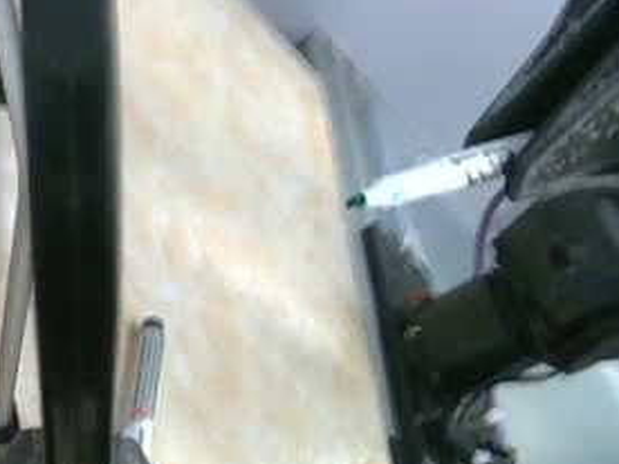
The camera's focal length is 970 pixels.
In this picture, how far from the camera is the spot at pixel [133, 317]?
around 15.0 inches
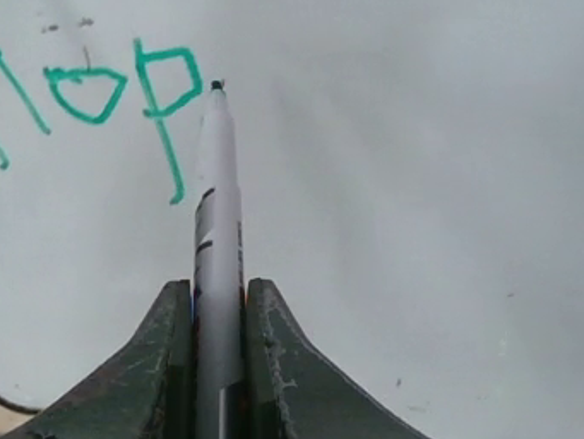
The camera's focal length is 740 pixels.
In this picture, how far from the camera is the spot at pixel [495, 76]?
around 8.3 inches
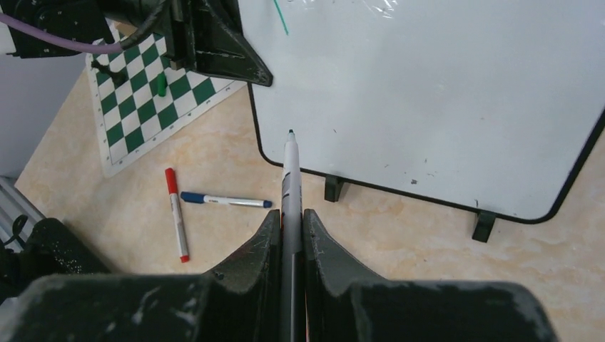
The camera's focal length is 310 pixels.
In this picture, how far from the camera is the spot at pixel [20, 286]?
around 16.6 inches
